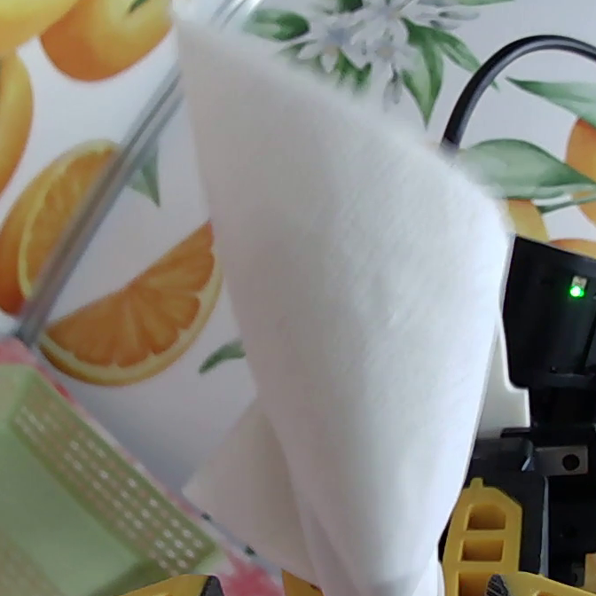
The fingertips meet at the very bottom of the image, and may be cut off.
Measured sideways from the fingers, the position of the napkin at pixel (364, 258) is 0.3 inches to the right.
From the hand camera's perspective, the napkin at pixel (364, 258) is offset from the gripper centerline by 1.7 inches up.
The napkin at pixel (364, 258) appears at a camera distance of 3.9 inches.
